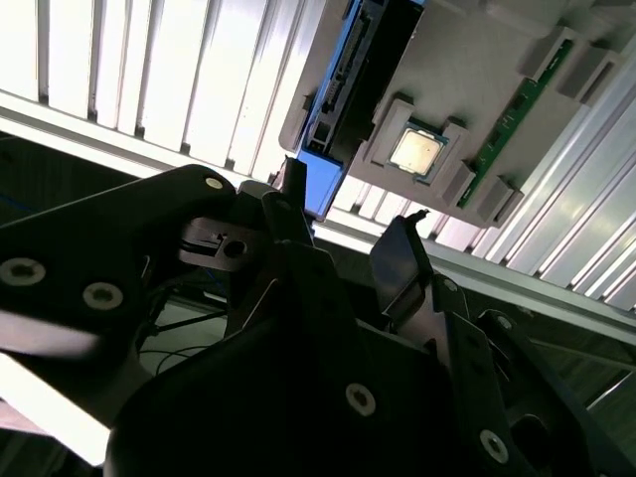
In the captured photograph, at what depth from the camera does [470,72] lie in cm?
28.8

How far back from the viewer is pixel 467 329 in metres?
0.094

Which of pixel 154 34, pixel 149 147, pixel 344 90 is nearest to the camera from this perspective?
pixel 344 90

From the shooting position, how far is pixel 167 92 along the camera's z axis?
1.030 feet

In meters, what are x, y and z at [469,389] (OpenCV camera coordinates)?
(0.030, 0.030, 0.076)

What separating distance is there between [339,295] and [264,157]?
10.71 inches

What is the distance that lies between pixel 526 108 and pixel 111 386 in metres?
0.302

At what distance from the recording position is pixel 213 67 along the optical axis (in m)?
0.302

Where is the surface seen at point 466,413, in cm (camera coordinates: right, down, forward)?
(2.7, 3.2, 7.0)

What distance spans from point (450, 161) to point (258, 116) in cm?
15.9

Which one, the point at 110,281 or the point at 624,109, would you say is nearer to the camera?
the point at 110,281

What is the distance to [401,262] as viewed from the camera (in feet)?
0.434

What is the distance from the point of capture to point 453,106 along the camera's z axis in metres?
0.301

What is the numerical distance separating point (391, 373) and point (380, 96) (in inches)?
4.59

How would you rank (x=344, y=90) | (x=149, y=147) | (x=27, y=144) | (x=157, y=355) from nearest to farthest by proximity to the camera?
(x=344, y=90), (x=149, y=147), (x=27, y=144), (x=157, y=355)

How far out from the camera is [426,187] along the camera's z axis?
0.333 meters

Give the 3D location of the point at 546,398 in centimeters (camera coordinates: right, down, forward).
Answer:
(5.6, 4.0, 9.4)

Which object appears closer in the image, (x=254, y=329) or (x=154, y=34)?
(x=254, y=329)

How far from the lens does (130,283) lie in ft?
0.221

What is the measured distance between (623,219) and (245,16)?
1.201 ft

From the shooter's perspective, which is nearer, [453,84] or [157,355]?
[453,84]

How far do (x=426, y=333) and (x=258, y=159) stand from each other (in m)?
0.267

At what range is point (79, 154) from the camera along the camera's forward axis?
0.344m
